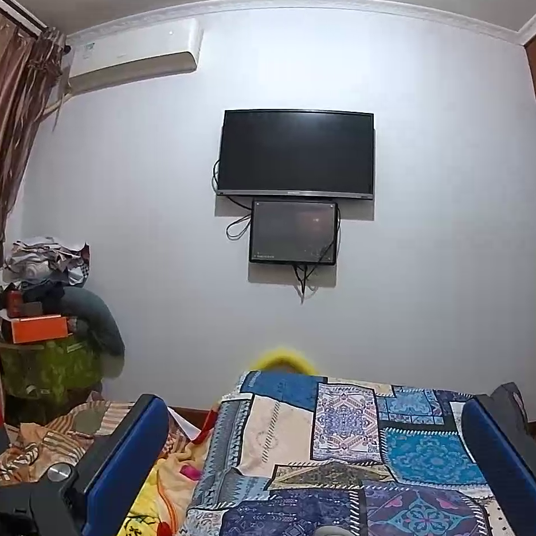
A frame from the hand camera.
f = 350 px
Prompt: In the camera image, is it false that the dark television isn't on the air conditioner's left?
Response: no

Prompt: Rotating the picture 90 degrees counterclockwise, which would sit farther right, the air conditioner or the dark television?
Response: the dark television

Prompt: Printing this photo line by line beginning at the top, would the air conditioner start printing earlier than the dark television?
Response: yes

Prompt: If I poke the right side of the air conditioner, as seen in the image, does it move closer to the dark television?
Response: no

